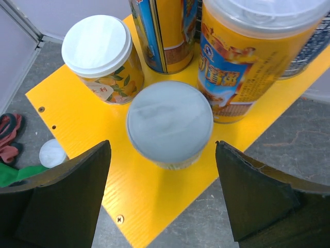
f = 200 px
Input: How far should the end effector advance along its axis to be level with the white-lidded small can at (98,46)? Give it in mm.
Output: Around 86 mm
Input: Would you say the white-lidded small can at (98,46) is left or right of the gripper?
Output: Left
Input: is it lined up with the grey-lidded small can at (169,122) within 20 mm or not
Output: Yes
